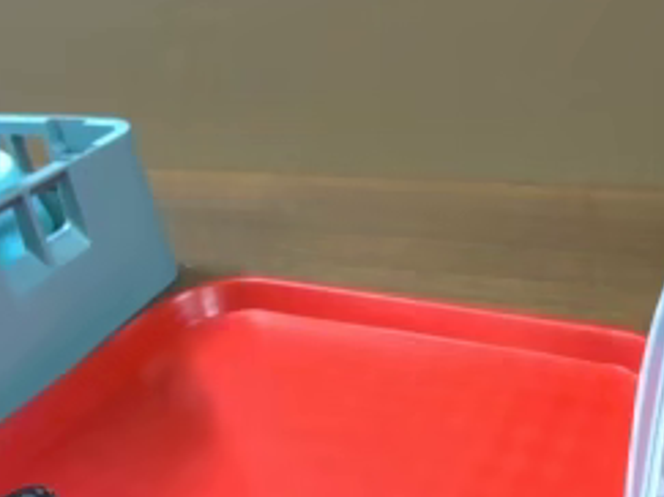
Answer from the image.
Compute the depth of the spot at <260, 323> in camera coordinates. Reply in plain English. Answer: The photo places the spot at <260, 323> at a depth of 50.7 cm.
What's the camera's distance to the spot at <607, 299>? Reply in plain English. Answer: The spot at <607, 299> sits 47.0 cm from the camera.
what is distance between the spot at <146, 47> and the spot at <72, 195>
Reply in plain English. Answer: The actual distance between the spot at <146, 47> and the spot at <72, 195> is close to 27.0 cm.
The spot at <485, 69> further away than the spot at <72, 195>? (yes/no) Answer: yes
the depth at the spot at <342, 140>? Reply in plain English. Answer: Along the camera's viewing axis, the spot at <342, 140> is 68.8 cm out.
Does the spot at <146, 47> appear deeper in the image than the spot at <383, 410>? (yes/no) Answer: yes
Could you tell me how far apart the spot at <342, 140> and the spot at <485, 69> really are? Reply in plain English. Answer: The spot at <342, 140> and the spot at <485, 69> sit about 13.2 cm from each other.
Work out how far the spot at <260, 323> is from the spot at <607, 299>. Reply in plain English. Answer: In the real scene, the spot at <260, 323> and the spot at <607, 299> are separated by 19.1 cm, point to point.
